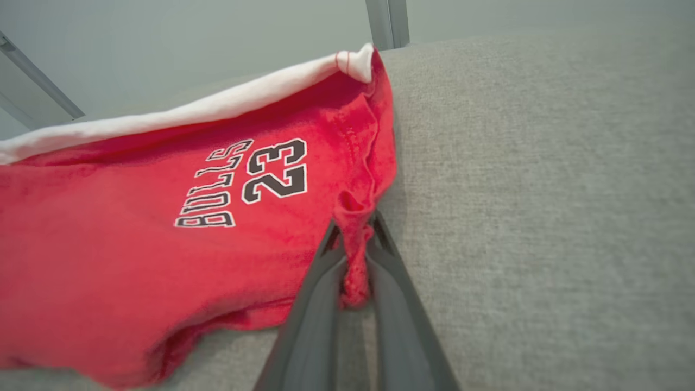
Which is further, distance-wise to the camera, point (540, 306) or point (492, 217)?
point (492, 217)

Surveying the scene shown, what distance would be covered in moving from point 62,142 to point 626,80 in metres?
0.321

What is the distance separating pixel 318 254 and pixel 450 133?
9.0cm

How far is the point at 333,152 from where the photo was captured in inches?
4.86

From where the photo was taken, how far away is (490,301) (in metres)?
0.079

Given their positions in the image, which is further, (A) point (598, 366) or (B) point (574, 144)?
(B) point (574, 144)

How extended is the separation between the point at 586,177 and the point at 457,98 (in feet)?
0.245

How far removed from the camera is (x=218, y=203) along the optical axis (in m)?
0.122

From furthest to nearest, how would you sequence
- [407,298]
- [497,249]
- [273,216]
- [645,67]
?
[645,67]
[273,216]
[497,249]
[407,298]

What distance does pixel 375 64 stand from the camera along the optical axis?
12.5 cm

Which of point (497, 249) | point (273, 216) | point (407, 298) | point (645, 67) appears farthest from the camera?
point (645, 67)

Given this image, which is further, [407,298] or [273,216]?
[273,216]

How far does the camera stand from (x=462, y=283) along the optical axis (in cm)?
8.4

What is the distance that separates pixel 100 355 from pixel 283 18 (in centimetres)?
58.3

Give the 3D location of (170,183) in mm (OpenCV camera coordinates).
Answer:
(-95, -6, 142)

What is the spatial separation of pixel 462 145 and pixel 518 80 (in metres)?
0.064

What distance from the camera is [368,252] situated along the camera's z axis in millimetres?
79

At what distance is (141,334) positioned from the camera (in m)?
0.083

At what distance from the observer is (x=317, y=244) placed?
0.312 ft

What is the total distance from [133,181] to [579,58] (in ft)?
0.864

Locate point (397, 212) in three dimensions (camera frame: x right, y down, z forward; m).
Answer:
(0.020, 0.007, 0.107)

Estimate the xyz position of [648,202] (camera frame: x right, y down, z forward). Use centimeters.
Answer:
(10.1, 0.2, 8.5)

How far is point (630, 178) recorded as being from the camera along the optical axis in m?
0.092
